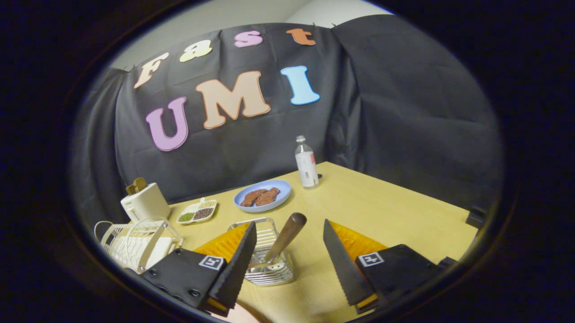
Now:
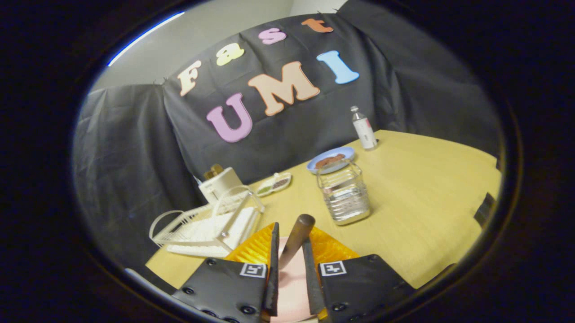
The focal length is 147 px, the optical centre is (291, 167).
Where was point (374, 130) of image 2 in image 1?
[319, 162]
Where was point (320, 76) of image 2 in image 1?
[276, 92]
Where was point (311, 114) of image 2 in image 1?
[255, 134]
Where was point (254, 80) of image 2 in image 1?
[203, 84]
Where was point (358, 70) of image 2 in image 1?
[320, 91]
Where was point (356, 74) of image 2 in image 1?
[317, 96]
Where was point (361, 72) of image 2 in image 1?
[323, 94]
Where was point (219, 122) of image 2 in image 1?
[156, 126]
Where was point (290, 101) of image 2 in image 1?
[234, 116]
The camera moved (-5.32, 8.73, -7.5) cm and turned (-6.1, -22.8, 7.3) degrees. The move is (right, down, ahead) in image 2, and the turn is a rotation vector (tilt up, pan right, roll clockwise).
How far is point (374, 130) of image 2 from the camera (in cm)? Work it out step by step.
In image 1: (319, 162)
Lens distortion: too large to triangulate
Depth by eye ≈ 76.2 cm
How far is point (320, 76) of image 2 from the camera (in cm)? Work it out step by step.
In image 1: (276, 92)
Lens distortion: too large to triangulate
Depth by eye ≈ 72.2 cm
